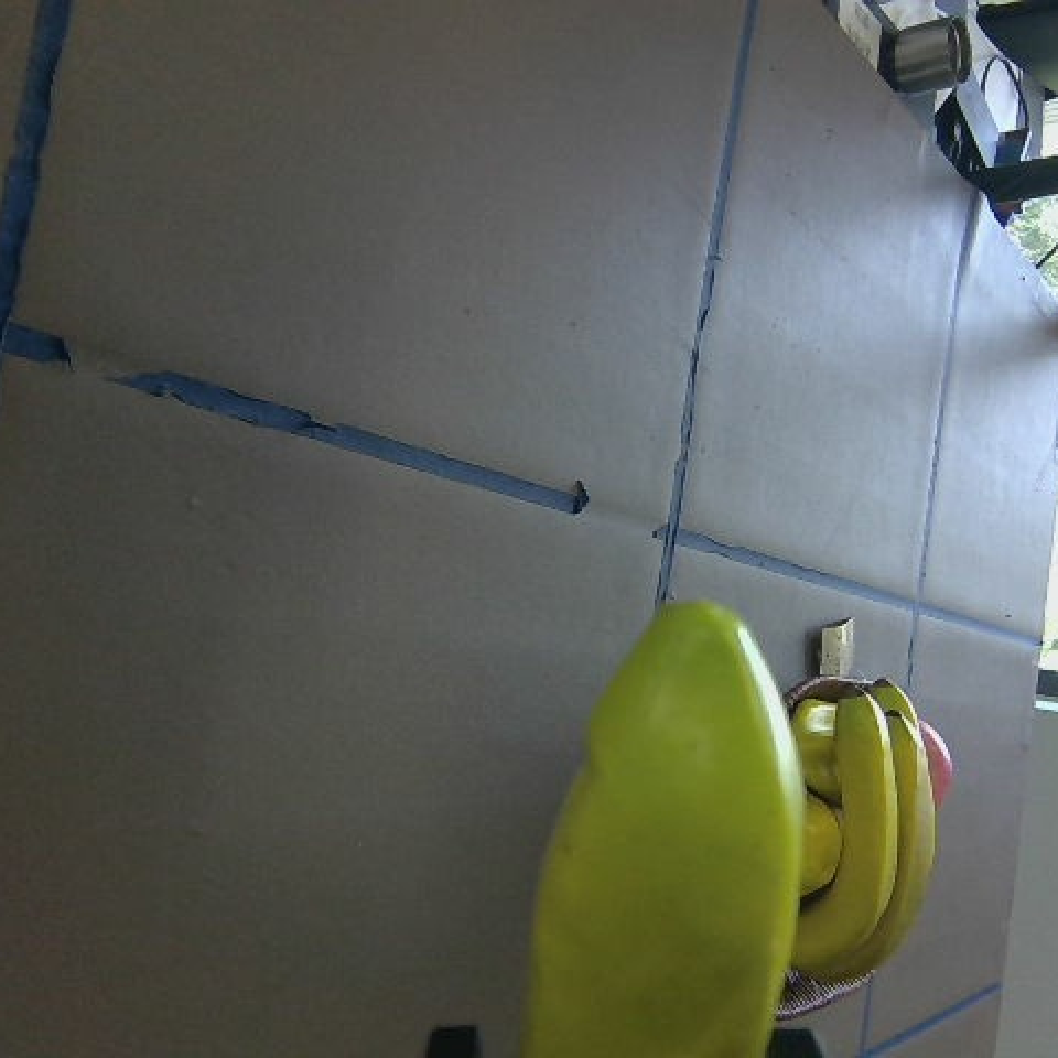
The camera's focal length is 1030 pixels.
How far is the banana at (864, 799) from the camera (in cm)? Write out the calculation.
Real span ~ 16.0 cm
Endpoints: (836, 963), (880, 711)
Apparent span = sqrt((880 - 836)**2 + (963 - 711)**2) = 256 px
Distance = focal length * real span / apparent span = 1030 * 16.0 / 256 = 64.4 cm
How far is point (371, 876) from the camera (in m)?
0.462
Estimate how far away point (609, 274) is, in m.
0.565
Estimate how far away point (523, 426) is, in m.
0.520
